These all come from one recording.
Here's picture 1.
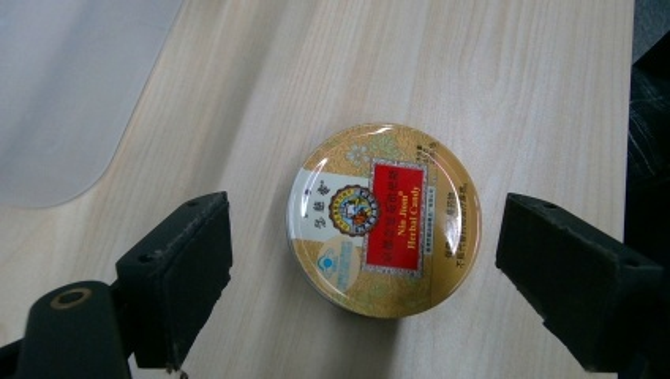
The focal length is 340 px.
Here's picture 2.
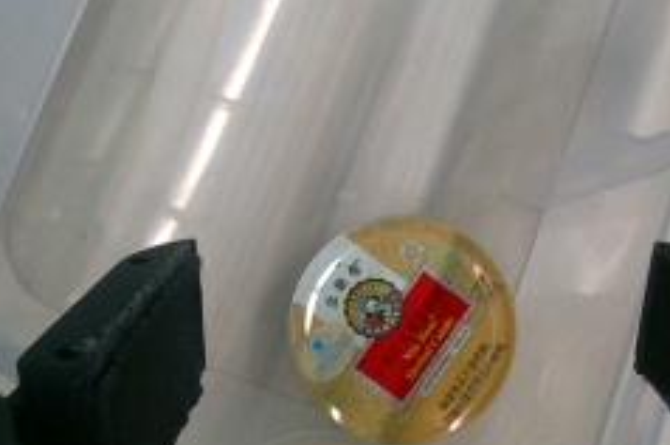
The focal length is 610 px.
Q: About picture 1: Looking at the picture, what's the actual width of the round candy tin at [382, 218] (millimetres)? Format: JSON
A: {"value_mm": 68}
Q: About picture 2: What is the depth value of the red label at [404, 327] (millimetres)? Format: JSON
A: {"value_mm": 188}
